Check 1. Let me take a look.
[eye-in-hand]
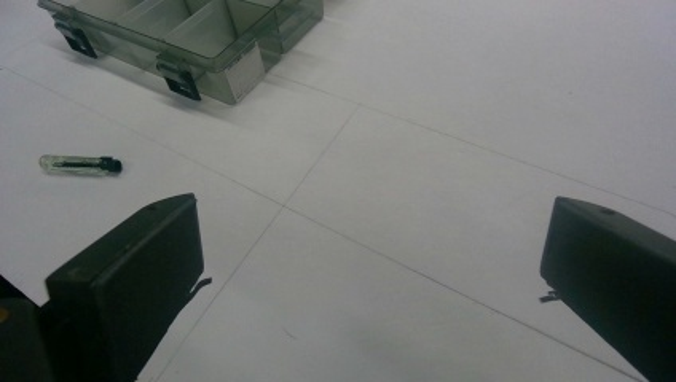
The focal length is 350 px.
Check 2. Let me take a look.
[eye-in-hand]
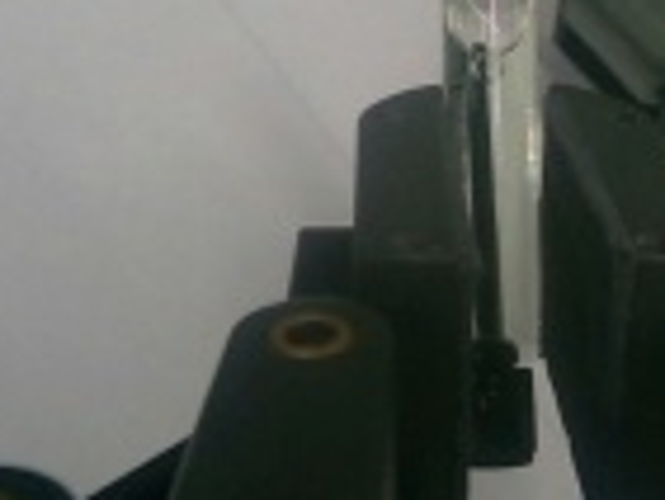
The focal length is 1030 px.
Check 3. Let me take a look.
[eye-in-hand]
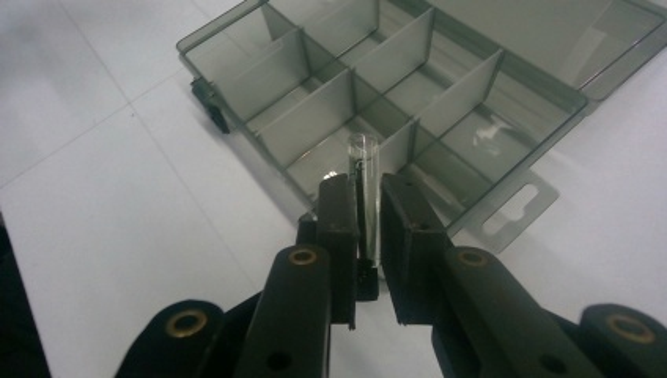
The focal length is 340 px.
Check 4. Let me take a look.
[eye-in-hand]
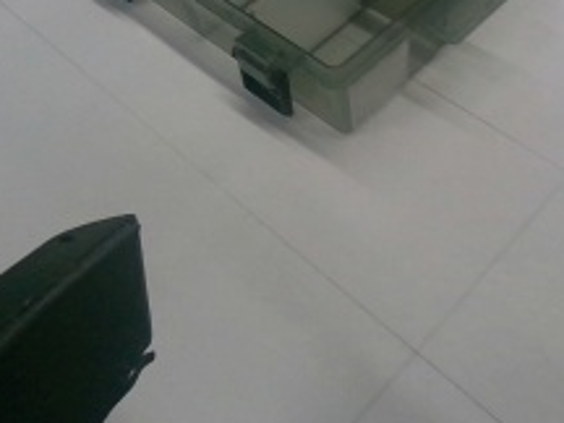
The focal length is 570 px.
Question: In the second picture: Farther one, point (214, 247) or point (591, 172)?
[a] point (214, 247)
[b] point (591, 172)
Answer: [a]

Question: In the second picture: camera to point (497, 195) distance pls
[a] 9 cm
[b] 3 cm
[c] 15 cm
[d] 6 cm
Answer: [a]

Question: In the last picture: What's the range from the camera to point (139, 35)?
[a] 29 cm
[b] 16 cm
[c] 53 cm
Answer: [a]

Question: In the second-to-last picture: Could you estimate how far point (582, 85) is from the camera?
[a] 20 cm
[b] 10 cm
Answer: [a]

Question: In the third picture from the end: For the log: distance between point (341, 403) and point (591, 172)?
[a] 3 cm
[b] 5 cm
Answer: [a]

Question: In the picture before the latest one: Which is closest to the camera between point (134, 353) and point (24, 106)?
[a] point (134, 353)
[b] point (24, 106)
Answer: [a]

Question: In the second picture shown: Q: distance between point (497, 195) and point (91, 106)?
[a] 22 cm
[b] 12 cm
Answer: [b]

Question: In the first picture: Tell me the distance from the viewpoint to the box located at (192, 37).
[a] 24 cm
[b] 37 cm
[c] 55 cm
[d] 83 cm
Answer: [a]

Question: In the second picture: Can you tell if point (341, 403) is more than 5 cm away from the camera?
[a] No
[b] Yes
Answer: [b]

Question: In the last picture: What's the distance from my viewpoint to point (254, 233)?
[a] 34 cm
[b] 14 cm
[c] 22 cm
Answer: [c]

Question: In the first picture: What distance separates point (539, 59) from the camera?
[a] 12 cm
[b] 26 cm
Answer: [b]

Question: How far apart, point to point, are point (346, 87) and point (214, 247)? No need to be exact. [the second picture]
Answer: 4 cm

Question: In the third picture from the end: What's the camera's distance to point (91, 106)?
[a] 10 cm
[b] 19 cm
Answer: [b]

